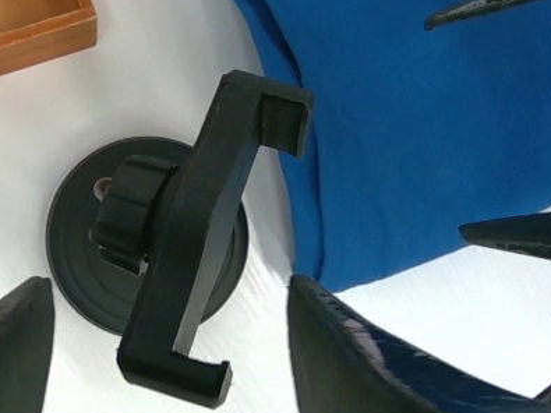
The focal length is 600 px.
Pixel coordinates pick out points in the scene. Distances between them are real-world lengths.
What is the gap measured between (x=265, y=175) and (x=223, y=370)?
0.24 meters

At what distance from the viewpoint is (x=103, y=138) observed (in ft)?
1.08

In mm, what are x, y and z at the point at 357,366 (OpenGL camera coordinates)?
(12, -24, -91)

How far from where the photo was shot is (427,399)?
0.254 ft

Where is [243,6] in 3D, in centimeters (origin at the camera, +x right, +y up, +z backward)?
(-1.8, 10.7, -32.3)

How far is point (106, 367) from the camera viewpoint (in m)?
0.33

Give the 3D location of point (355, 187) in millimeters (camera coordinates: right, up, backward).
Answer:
(40, 10, -324)

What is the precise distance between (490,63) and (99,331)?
0.27 meters

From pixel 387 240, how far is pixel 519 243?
94 millimetres

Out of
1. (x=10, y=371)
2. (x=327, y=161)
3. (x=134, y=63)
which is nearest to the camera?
(x=10, y=371)

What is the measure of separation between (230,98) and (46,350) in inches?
2.83

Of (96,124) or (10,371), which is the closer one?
(10,371)

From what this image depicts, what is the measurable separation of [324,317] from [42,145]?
0.25 metres

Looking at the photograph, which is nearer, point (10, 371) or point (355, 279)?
point (10, 371)

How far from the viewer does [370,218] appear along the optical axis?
33.1 cm

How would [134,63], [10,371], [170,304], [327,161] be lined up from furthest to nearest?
[134,63], [327,161], [170,304], [10,371]

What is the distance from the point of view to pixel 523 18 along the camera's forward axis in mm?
381

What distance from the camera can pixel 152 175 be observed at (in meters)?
0.13

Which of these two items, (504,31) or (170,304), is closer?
(170,304)

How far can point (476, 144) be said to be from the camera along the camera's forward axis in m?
0.37

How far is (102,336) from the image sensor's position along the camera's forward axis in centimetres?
32.7

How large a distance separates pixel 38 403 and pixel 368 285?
0.28 meters

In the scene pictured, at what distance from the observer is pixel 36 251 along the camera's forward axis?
12.50 inches
